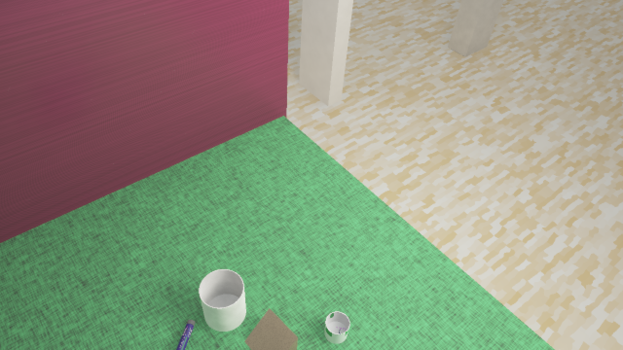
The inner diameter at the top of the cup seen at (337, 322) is 47 mm.
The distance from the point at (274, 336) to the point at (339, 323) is 145 mm.
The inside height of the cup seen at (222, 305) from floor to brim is 96 mm.
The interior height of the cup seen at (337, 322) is 39 mm.
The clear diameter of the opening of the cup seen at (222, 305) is 86 mm.
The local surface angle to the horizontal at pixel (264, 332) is 39 deg.
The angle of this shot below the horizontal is 46 deg.
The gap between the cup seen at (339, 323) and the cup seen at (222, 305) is 170 mm.
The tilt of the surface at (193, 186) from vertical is 90 deg.
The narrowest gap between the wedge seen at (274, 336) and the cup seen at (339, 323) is 64 mm.
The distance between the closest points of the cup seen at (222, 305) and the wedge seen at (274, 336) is 35 mm.
